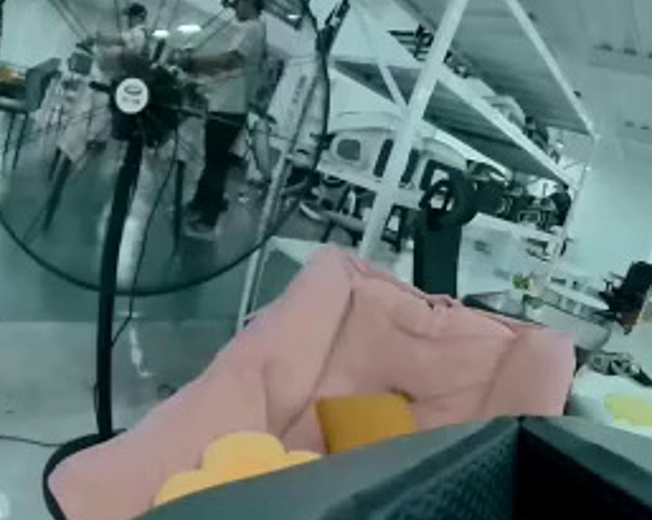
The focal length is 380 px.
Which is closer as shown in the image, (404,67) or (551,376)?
(551,376)

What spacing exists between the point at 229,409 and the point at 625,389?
7.543 ft

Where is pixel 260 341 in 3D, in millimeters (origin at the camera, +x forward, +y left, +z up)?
(807, 132, -157)

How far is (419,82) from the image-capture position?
1.101m

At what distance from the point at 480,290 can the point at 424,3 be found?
141.2cm

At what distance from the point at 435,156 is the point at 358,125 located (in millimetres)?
390

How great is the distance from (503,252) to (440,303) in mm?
1828

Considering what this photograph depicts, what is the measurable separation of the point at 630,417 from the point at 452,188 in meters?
1.684

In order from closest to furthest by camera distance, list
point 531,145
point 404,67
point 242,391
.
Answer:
point 242,391
point 404,67
point 531,145

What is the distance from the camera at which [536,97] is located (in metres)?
2.026

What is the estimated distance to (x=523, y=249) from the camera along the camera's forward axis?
7.659 feet

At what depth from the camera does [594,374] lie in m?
1.972

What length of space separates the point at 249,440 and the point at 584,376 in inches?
84.39

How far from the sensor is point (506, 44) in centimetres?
154.2

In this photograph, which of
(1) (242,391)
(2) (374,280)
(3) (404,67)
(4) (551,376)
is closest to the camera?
(4) (551,376)

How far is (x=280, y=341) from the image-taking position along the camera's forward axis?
821 mm

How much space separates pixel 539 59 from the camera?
4.905 feet

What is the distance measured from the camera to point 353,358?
852 mm

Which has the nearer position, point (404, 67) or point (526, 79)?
point (404, 67)

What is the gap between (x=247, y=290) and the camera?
1706 mm

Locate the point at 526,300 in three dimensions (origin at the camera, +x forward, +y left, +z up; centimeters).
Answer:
(169.2, -94.5, -21.6)

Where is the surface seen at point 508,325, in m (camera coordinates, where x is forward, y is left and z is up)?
(0.757, -0.376, -0.150)

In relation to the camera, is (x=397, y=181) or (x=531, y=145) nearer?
(x=397, y=181)
